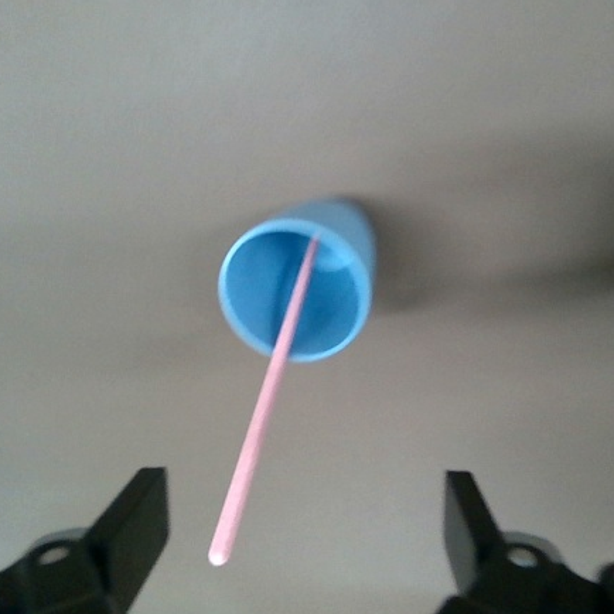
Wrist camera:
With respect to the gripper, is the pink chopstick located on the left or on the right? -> Left.
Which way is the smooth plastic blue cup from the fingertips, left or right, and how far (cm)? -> Left by 4.1 cm.
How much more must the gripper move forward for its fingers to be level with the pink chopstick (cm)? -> About 5.6 cm.
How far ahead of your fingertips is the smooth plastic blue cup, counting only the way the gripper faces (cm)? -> About 18.1 cm.
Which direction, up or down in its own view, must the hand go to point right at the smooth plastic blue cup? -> Up.
